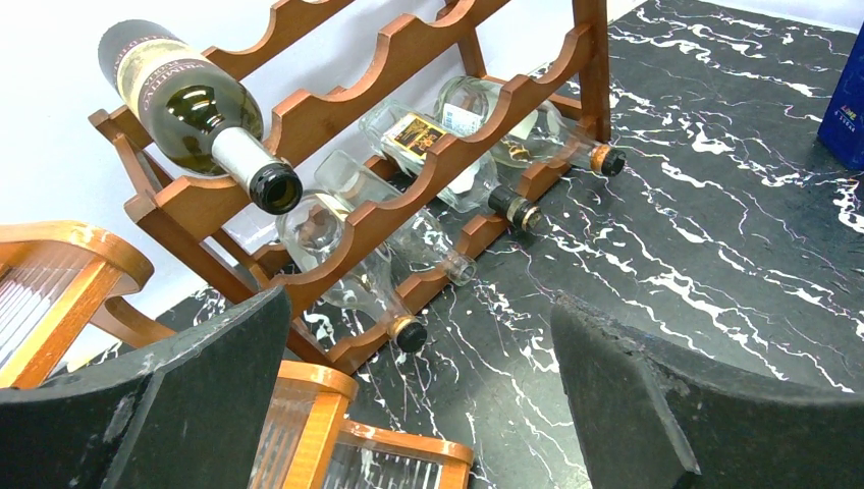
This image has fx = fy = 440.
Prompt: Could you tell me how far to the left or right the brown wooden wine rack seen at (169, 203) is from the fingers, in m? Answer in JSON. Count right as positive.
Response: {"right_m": -0.152}

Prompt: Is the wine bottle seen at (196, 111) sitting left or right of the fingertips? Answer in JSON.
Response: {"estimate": "left"}

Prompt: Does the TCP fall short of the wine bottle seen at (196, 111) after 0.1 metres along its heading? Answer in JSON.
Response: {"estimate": true}

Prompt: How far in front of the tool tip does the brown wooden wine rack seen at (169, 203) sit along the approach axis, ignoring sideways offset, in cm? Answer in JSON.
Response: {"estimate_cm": 10.8}

